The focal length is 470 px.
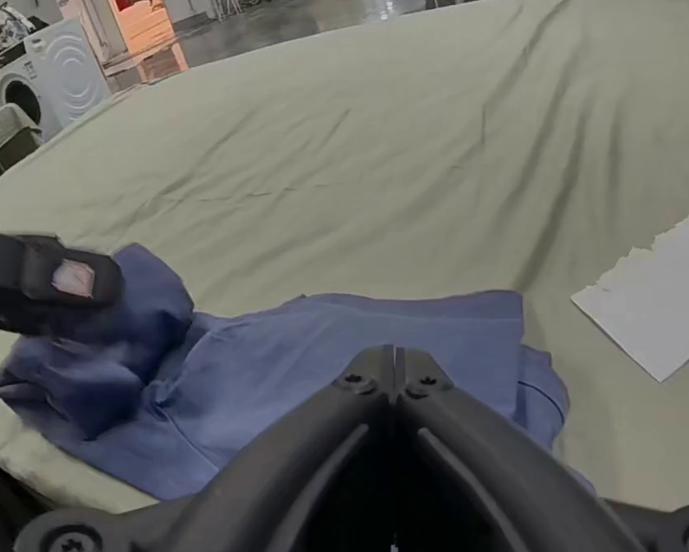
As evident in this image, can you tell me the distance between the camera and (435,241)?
0.354m

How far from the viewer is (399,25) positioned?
943 millimetres

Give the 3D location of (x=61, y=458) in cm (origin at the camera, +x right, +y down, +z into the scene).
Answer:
(-20.4, 14.4, 29.3)

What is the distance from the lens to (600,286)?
267 mm

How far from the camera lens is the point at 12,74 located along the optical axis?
2271mm

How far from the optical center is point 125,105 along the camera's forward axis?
1162 mm

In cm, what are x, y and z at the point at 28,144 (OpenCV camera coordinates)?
(-157.6, -54.0, 191.6)

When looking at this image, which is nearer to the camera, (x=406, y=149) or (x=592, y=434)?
(x=592, y=434)

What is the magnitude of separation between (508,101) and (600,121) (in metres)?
0.125

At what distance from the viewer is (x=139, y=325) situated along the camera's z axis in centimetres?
29.0

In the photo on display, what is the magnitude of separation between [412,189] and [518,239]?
12.6 centimetres

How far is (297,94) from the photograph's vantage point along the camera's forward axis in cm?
73.6

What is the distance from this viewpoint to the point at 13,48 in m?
2.169

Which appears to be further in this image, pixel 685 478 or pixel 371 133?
pixel 371 133

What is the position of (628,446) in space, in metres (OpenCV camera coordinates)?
(0.132, 0.091, 0.194)

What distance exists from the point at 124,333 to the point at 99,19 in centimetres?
876.4

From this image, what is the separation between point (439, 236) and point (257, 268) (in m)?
0.156

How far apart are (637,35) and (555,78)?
197 mm

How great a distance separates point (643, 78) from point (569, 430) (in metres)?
0.439

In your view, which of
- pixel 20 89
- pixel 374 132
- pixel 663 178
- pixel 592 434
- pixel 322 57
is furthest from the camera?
pixel 20 89

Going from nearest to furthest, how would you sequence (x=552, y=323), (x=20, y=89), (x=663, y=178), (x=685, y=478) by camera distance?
1. (x=685, y=478)
2. (x=552, y=323)
3. (x=663, y=178)
4. (x=20, y=89)

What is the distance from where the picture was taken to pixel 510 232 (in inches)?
13.13

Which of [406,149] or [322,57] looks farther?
[322,57]
